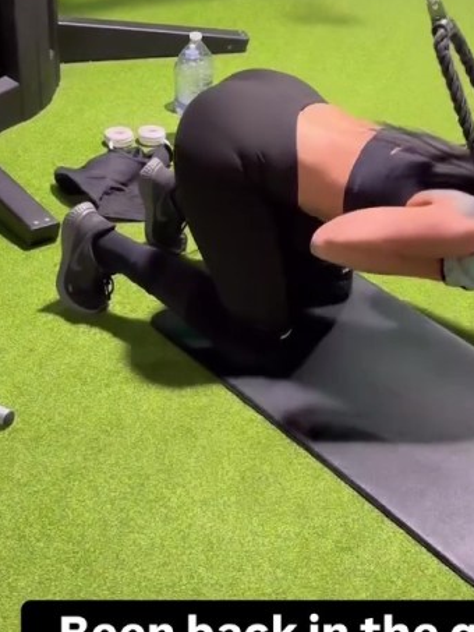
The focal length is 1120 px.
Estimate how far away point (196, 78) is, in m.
3.129
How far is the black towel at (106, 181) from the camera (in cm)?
262.1
